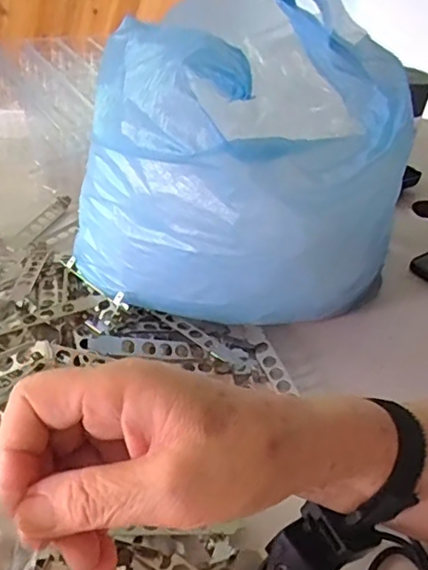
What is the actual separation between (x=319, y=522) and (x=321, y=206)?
0.749 ft

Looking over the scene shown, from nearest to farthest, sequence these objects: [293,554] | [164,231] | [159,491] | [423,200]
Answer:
[159,491] < [293,554] < [164,231] < [423,200]

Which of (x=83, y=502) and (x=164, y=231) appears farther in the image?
(x=164, y=231)

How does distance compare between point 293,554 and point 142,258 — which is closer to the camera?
point 293,554

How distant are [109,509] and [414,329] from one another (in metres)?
0.434

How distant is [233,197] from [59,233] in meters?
0.308

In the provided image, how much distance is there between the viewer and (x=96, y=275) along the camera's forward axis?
0.520 m

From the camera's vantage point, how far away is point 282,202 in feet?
1.334

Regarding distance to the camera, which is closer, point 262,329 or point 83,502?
point 83,502

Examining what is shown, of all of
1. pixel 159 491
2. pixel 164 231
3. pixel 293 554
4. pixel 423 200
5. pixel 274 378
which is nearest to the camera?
pixel 159 491

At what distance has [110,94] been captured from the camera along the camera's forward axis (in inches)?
18.57

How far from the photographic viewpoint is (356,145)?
0.448m

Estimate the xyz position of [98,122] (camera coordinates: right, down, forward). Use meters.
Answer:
(-0.103, -0.144, 0.491)

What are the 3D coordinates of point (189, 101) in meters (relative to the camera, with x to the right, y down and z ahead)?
(-0.017, -0.125, 0.380)

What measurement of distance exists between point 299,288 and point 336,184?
9.3 centimetres

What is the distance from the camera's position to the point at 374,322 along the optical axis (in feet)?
1.871

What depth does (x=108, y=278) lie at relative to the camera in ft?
1.679

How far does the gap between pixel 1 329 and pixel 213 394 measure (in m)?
0.306

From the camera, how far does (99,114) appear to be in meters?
0.494

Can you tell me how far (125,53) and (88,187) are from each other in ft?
0.418

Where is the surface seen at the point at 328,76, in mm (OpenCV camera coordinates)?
(96, -175, 478)

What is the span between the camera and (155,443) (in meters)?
0.224

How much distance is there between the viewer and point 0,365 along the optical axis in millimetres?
423
